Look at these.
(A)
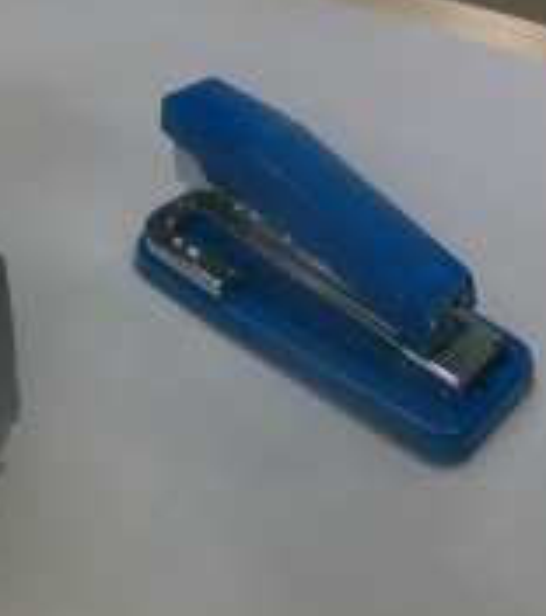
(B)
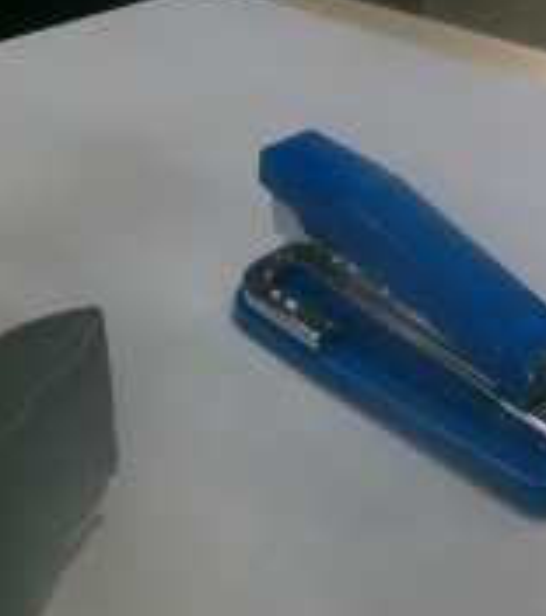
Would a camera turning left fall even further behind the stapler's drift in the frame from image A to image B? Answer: Yes
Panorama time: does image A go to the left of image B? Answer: No
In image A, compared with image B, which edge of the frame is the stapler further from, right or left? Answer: Right
